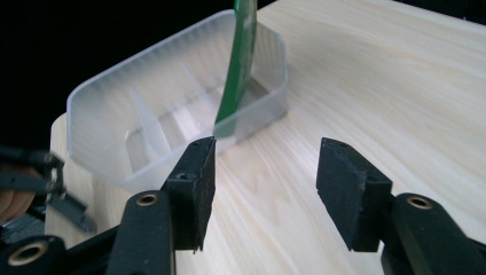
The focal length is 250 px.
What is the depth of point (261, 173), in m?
0.270
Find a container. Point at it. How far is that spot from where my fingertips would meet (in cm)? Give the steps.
Where the fingertips would meet: at (262, 156), depth ≈ 11.2 cm
Container: at (142, 109), depth ≈ 35.1 cm
Forward = object depth − fingertip depth = 35.1 − 11.2 = 23.9 cm
Right of the fingertips ≈ -14.9 cm
Down from the fingertips ≈ -4.9 cm
Total distance = √(forward² + right² + down²) = √(23.9² + (-14.9)² + (-4.9)²) = 28.6 cm
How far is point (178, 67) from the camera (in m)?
0.345
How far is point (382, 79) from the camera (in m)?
0.306
